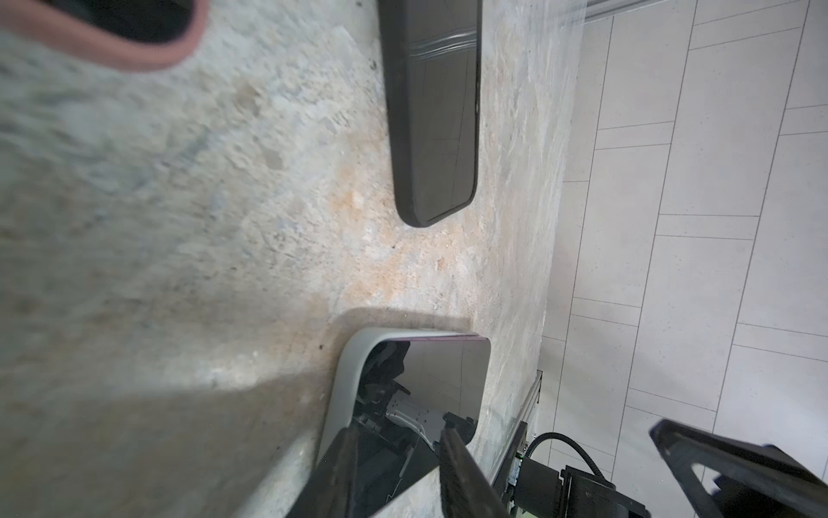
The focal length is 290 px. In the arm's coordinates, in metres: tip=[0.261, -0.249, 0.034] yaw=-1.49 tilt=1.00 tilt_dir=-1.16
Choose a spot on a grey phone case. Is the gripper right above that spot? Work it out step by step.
Grey phone case: at (348, 385)
Where the gripper would land: (358, 424)
Error right in the image ≈ -0.001 m
Error up in the image ≈ 0.013 m
Image right, in the arm's axes = (cos(yaw), sin(yaw)) = (cos(-1.49), sin(-1.49)) = (0.081, -0.997)
Image up, in the arm's axes = (-sin(yaw), cos(yaw)) = (0.997, 0.081)
Move = error right * image right + error up * image up = -0.001 * (0.081, -0.997) + 0.013 * (0.997, 0.081) = (0.013, 0.002) m
New position = tip + move = (0.261, -0.249) + (0.013, 0.002) = (0.274, -0.247) m
Length of the move = sqrt(0.013^2 + 0.002^2) = 0.013 m
Lined up (within 0.02 m)? 0.013 < 0.02, so yes
